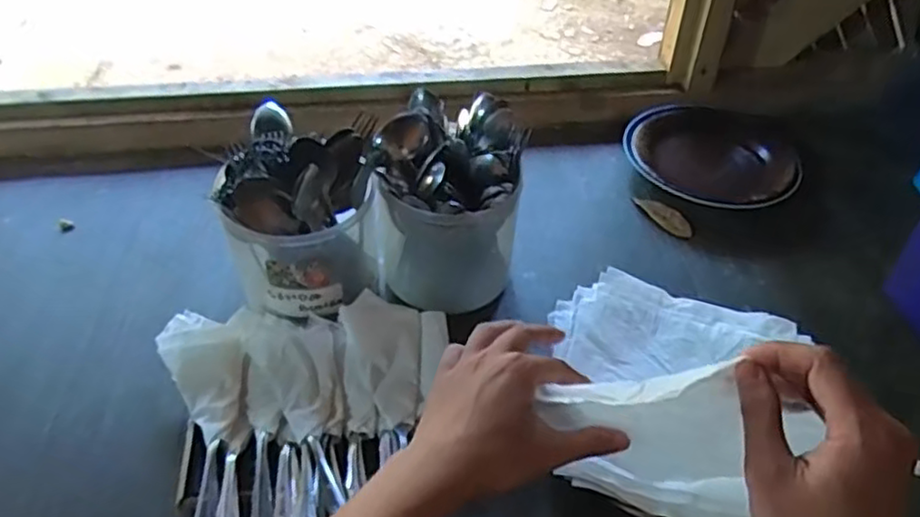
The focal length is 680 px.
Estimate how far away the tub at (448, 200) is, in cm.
67.0
